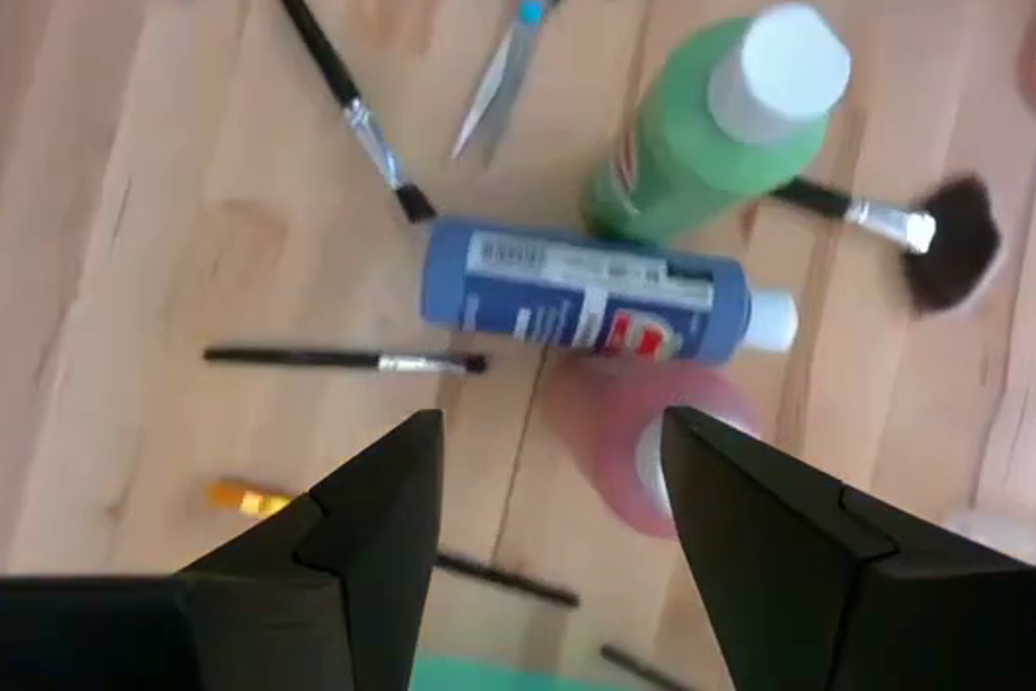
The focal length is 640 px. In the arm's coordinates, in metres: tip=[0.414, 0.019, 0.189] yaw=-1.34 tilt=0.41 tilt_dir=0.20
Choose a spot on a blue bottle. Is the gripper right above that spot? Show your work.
Blue bottle: pixel (584, 300)
Spot straight below the gripper: (521, 394)
Offset right in the image ≈ 0.024 m
Offset up in the image ≈ 0.041 m
Image right, in the arm's axes = (cos(yaw), sin(yaw)) = (cos(-1.34), sin(-1.34)) = (0.229, -0.973)
Image up, in the arm's axes = (-sin(yaw), cos(yaw)) = (0.973, 0.229)
Move = offset right × image right + offset up × image up = 0.024 × (0.229, -0.973) + 0.041 × (0.973, 0.229) = (0.045, -0.014) m
Goal = tip + move = (0.414, 0.019) + (0.045, -0.014) = (0.459, 0.005) m
Length of the move = √(0.045² + (-0.014)²) = 0.047 m
Lined up (within 0.02 m)? 0.047 ≥ 0.02, so no
